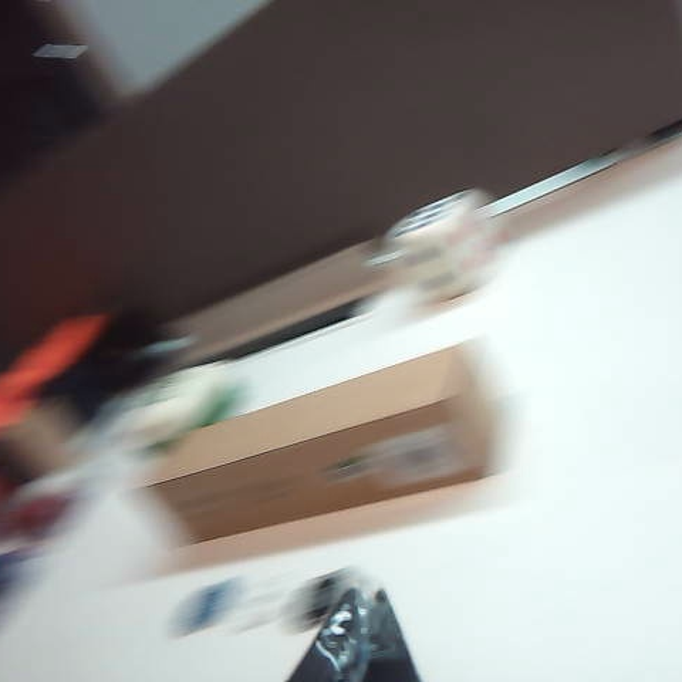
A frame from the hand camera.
how far do the fingers have to go forward to get to the box at (404,429)
Roughly is fine.

About 10 inches

